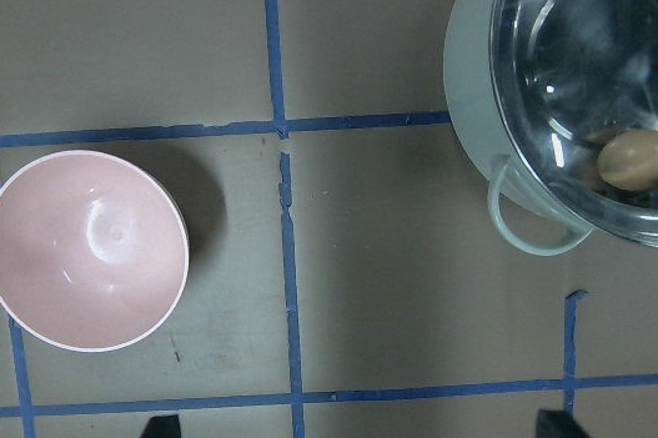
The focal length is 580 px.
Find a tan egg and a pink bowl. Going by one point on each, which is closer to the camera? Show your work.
Tan egg: pixel (639, 159), depth ≈ 36.1 cm
Pink bowl: pixel (85, 243), depth ≈ 47.5 cm
Depths: 36.1 < 47.5
Answer: tan egg
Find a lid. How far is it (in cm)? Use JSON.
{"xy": [598, 34], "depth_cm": 41.7}
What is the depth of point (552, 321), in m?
0.498
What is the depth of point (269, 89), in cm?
46.6
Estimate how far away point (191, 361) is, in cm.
50.5
